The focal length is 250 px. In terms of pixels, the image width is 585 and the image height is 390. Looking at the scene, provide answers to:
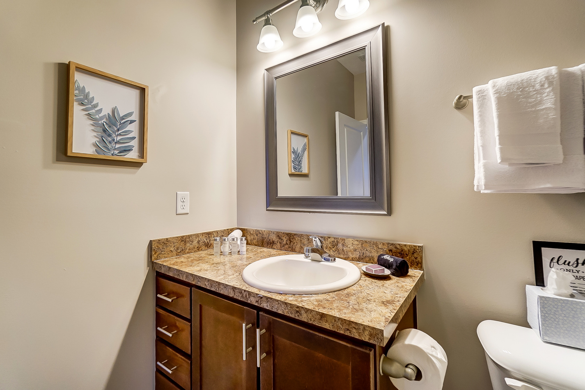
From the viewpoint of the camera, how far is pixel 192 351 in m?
1.00

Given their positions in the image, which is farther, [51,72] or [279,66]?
[279,66]

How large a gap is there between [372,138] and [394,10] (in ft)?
1.76

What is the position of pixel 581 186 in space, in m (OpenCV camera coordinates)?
(0.75, -0.02, 0.65)

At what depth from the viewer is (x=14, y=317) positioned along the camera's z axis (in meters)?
0.84

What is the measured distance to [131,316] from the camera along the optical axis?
1.11 metres

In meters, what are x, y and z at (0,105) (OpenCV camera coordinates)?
(-0.95, -0.29, 0.82)

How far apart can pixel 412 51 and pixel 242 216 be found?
3.96 ft

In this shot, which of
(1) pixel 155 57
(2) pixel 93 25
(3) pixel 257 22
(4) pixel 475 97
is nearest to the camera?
(4) pixel 475 97

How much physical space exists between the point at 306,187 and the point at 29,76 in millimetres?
1141

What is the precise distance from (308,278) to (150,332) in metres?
0.78

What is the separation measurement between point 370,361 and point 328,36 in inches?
52.8

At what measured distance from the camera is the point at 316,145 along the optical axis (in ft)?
4.21

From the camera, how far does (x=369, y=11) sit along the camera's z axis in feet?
3.70

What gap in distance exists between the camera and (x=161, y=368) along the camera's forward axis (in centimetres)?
115

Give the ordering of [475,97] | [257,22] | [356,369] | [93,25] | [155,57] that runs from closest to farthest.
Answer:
[356,369]
[475,97]
[93,25]
[155,57]
[257,22]

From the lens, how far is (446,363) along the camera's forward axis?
64 cm

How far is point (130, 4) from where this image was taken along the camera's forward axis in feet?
3.72

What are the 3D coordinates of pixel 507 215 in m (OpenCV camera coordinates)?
(0.72, 0.07, 0.84)

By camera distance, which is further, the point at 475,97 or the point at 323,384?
the point at 475,97

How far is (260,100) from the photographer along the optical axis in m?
1.50

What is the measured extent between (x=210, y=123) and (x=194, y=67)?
1.00ft
